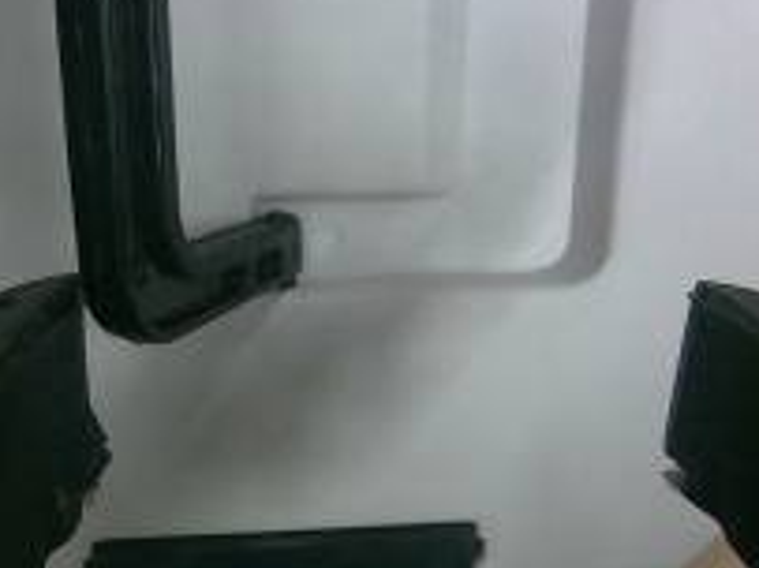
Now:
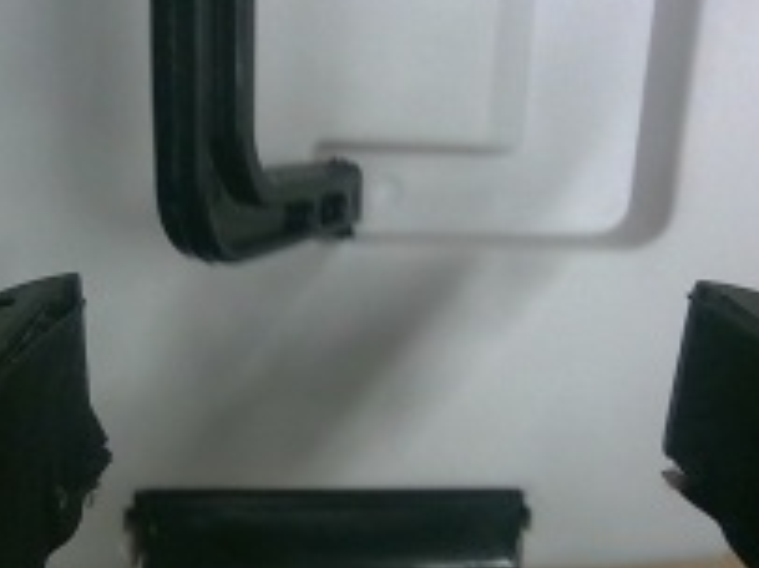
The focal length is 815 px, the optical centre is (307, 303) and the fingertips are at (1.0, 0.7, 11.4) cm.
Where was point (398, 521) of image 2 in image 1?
[354, 559]
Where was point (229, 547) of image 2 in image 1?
out of view
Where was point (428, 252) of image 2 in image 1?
[373, 295]
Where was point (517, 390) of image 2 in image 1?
[468, 425]
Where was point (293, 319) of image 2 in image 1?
[242, 368]
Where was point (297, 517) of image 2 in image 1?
[255, 561]
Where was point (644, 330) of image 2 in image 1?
[590, 362]
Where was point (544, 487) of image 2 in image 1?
[497, 519]
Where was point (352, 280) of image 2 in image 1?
[299, 327]
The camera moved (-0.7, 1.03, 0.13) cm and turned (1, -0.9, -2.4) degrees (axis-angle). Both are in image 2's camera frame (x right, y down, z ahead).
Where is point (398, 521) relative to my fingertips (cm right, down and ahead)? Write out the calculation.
Match in image 1: (354, 559)
Lens distortion: small
With the camera's turn undone = (354, 559) rotated by (-1, 0.9, 2.4) degrees = (356, 577)
Shift in y = 577 - 521 = 56 px
Pixels from centre = 577 - 303 = 274 px
Depth = (focal length · move down - pixels from centre · move ahead) / shift = (815 · 1.03 - 274 · 0.13) / 56 = (839.45 - 35.62) / 56 = 803.83 / 56 = 14.4 cm
Right of the camera = (x - centre x) · depth / focal length = (398 - 307) · 14.4 / 815 = 1.6 cm
Down from the camera = (y - centre y) · depth / focal length = (521 - 303) · 14.4 / 815 = 3.9 cm
From the fingertips = (right, down, depth) - fingertips = (1.6, 3.9, 14.4) - (1.0, 0.7, 11.4) = (0.6, 3.2, 3.0) cm
Between the fingers? no
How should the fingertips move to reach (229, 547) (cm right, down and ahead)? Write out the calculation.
Match in image 1: out of view, so can't triangulate
Depth by eye ≈ 14.3 cm
Right of the camera = (x - centre x) · depth / focal length = (229 - 307) · 14.3 / 815 = -1.4 cm
Down from the camera = (y - centre y) · depth / focal length = (547 - 303) · 14.3 / 815 = 4.3 cm
From the fingertips = (right, down, depth) - fingertips = (-1.4, 4.3, 14.3) - (1.0, 0.7, 11.4) = (-2.4, 3.6, 2.9) cm
Between the fingers? no
